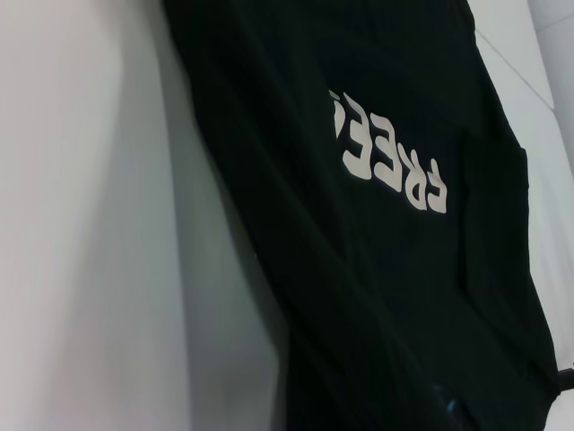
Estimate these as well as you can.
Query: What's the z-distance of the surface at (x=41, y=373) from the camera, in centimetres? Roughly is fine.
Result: 16 centimetres
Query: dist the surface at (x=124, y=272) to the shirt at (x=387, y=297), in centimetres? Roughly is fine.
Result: 18 centimetres
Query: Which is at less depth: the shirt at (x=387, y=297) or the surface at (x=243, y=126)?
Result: the surface at (x=243, y=126)
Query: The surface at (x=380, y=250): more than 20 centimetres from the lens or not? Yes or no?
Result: yes
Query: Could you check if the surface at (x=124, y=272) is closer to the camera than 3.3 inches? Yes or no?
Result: no
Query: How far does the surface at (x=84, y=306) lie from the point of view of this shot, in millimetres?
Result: 180 millimetres
